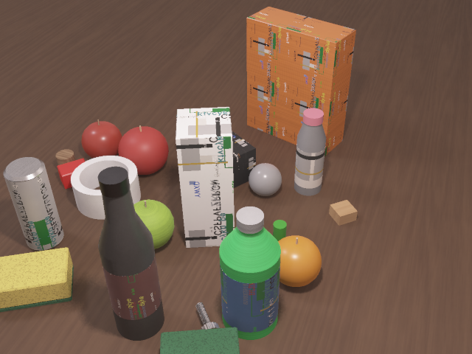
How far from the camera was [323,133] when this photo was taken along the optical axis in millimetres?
833

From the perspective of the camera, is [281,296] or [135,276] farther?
[281,296]

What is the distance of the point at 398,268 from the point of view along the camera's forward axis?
76.3 cm

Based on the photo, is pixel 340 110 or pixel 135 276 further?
pixel 340 110

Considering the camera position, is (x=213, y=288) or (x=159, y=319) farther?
(x=213, y=288)

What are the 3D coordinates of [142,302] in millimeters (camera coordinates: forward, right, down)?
(637, -107, 143)

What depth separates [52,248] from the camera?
2.639 ft

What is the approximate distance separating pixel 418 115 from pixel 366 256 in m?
0.411

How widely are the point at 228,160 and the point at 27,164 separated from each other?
0.270 meters

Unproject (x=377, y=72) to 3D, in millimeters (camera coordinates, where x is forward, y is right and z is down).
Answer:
(1220, 312, -229)

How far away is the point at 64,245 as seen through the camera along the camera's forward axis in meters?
0.807

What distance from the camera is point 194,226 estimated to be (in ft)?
2.541

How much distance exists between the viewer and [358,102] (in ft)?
3.677

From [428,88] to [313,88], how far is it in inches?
14.70

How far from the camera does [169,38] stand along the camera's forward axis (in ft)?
4.529

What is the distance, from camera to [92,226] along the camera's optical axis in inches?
33.09

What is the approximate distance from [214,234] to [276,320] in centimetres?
15.9
